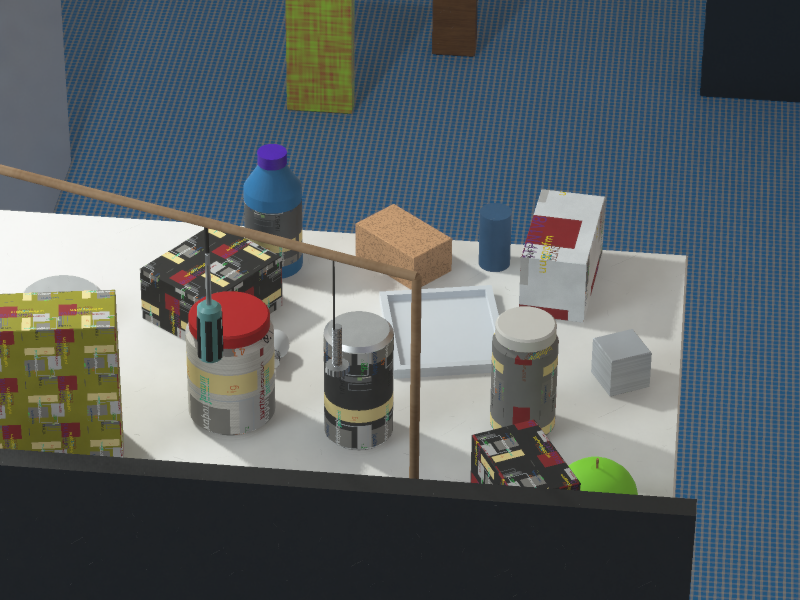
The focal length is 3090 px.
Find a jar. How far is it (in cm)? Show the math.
Pixel: (524, 368)
Endpoints: (491, 368), (556, 371)
Size in pixels = √((556 − 491)² + (371 − 368)²) = 65 px
Real size ≈ 6.1 cm
Distance from the camera = focal length × real size / size in pixels = 3090 × 6.1 / 65 = 290.0 cm
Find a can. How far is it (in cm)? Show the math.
Pixel: (364, 386)
Endpoints: (359, 311), (359, 449)
Size in pixels = 449 − 311 = 138 px
Real size ≈ 13.3 cm
Distance from the camera = focal length × real size / size in pixels = 3090 × 13.3 / 138 = 297.8 cm
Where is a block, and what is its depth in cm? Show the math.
Pixel: (621, 362)
Endpoints: (614, 333), (628, 391)
Size in pixels = √((628 − 614)² + (391 − 333)²) = 60 px
Real size ≈ 5.9 cm
Distance from the camera = focal length × real size / size in pixels = 3090 × 5.9 / 60 = 303.9 cm
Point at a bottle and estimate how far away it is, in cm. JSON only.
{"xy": [275, 204], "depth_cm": 313.2}
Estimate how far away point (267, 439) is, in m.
2.97
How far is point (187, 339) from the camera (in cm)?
293.2
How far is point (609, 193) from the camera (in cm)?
465.1
